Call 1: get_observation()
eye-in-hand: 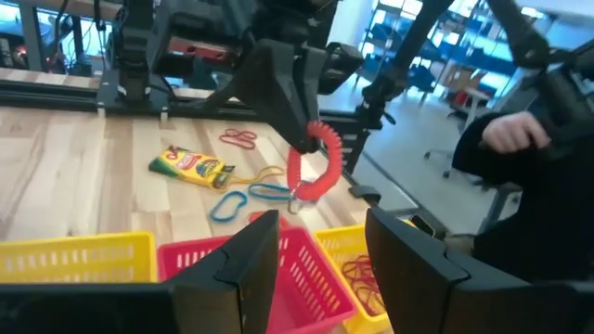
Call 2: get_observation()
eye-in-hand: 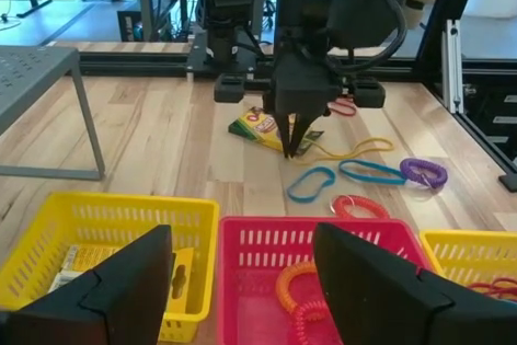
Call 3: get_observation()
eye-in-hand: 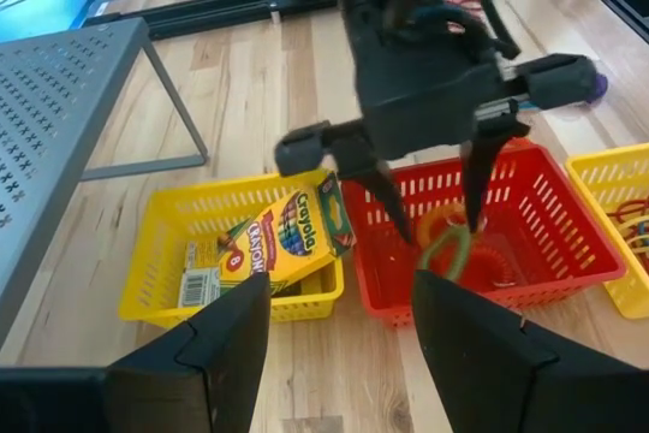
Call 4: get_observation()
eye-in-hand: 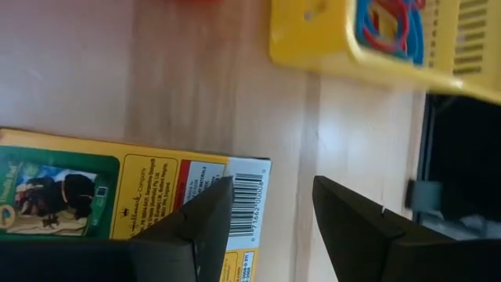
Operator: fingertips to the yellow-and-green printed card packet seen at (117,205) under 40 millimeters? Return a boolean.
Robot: False
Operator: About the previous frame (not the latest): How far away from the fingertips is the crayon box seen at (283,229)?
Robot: I'd put it at 179 millimeters.
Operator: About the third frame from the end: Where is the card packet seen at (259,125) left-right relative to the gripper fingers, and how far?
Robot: For the card packet seen at (259,125): 50 millimeters right.
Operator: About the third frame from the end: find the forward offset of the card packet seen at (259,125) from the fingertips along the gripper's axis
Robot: Approximately 395 millimeters.
